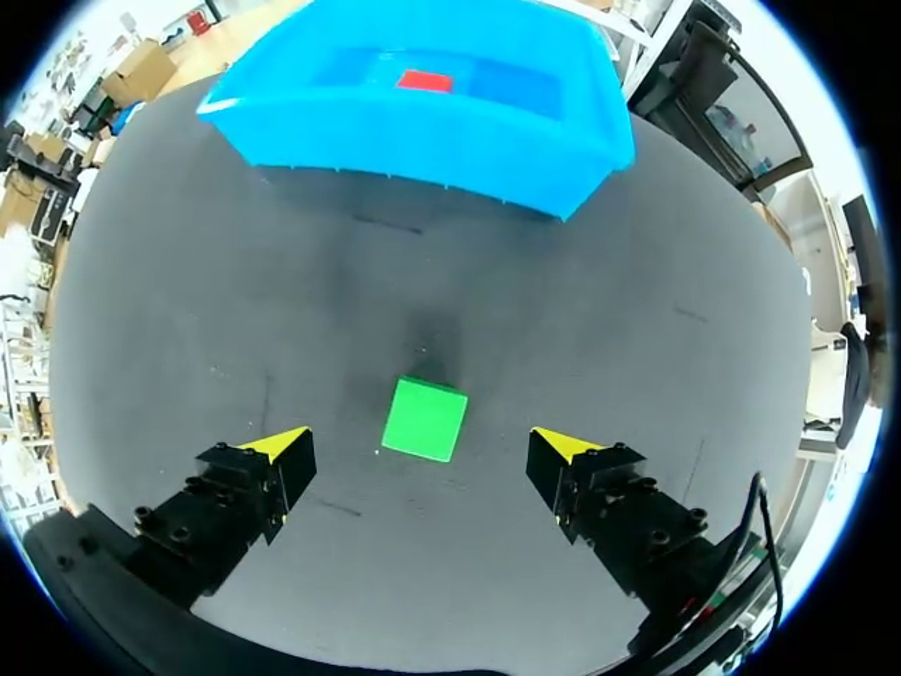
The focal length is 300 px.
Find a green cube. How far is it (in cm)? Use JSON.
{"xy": [425, 420], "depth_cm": 11.4}
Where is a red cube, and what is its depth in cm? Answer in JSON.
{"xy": [425, 82], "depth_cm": 13.0}
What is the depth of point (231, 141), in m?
0.126
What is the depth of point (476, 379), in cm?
14.3
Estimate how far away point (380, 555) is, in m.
0.132
